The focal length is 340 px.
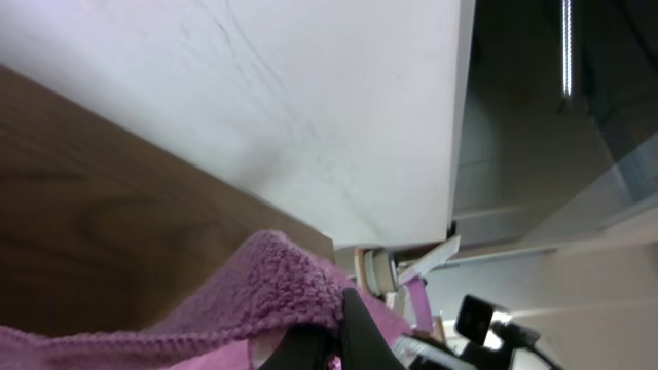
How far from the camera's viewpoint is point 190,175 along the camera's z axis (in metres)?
0.441

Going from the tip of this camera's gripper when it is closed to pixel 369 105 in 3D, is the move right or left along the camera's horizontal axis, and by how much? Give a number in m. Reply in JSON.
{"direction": "right", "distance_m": 0.051}

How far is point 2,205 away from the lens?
0.767 feet

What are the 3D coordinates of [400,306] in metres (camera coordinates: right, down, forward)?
(0.287, 0.501, 1.381)

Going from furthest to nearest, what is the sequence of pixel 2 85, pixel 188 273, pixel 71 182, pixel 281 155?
pixel 281 155 → pixel 188 273 → pixel 71 182 → pixel 2 85

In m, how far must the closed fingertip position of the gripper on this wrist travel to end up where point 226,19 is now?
0.273

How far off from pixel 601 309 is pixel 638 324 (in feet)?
0.824

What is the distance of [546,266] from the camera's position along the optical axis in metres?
2.802

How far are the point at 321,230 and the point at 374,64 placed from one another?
2.256 feet

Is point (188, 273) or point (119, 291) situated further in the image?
point (188, 273)

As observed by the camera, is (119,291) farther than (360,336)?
Yes

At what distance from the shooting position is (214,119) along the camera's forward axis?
40.1 cm

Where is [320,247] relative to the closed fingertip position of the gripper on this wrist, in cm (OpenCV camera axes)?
(-2.9, 13.4, 81.8)

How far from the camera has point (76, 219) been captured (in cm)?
28.1

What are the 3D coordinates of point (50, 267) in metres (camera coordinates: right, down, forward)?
(-0.216, 0.063, 0.255)

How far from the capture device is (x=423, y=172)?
2.359 ft

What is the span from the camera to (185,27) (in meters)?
0.282

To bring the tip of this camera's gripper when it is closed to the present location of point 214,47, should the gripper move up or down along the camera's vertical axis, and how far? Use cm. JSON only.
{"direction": "up", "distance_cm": 16.2}

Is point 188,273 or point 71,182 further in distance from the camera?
point 188,273

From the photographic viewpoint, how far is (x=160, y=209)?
0.378m

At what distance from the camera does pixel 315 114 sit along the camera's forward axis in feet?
1.430

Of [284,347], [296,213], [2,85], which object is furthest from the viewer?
[296,213]

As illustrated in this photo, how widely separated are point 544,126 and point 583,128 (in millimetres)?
186

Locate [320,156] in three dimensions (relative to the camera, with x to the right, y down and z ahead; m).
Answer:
(-0.018, -0.048, 0.547)

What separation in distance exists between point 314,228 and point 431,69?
0.596 metres

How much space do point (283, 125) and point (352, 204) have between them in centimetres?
41.5

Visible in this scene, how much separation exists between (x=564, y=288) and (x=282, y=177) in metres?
3.088
